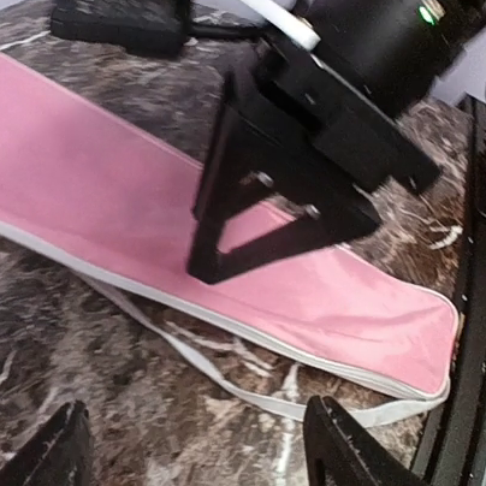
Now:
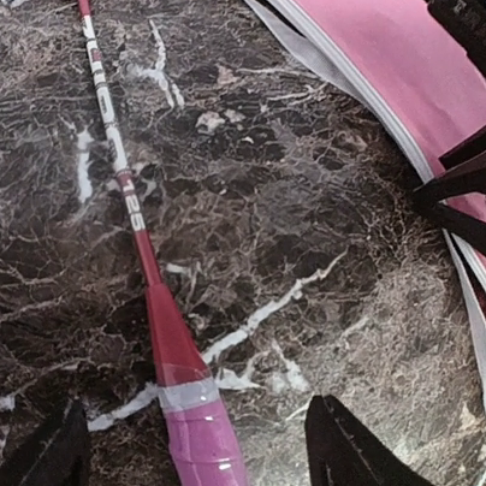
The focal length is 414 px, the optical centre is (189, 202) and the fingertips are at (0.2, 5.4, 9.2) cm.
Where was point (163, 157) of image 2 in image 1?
out of view
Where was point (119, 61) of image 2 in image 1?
out of view
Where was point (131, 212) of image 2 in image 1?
out of view
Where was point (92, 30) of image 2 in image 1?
out of view
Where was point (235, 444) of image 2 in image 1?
out of view
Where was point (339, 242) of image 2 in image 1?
[7, 345]
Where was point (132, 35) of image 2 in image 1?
out of view
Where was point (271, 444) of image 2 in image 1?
out of view
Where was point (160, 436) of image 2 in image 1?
out of view
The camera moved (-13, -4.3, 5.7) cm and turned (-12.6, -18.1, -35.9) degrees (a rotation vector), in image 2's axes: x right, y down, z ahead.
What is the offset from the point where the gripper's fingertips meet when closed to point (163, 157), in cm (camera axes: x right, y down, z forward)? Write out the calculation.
In image 1: out of view, so can't triangulate
Depth ≈ 20.4 cm
Right of the camera = (x − centre x) × depth ÷ focal length = (163 − 189) × 20.4 ÷ 414 = -1.3 cm
Down from the camera = (y − centre y) × depth ÷ focal length = (157 − 202) × 20.4 ÷ 414 = -2.2 cm
From the fingertips = (right, down, depth) − fingertips = (-1.3, -2.2, 20.4) − (0.2, 5.4, 9.2) = (-1.5, -7.6, 11.2) cm
Between the fingers? no
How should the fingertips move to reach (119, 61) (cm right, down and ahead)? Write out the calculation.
In image 1: out of view, so can't triangulate
Depth ≈ 22.4 cm
Right of the camera ≈ -4.0 cm
Down from the camera ≈ -8.0 cm
From the fingertips = (right, down, depth) − fingertips = (-4.0, -8.0, 22.4) − (0.2, 5.4, 9.2) = (-4.2, -13.4, 13.2) cm
Between the fingers? no
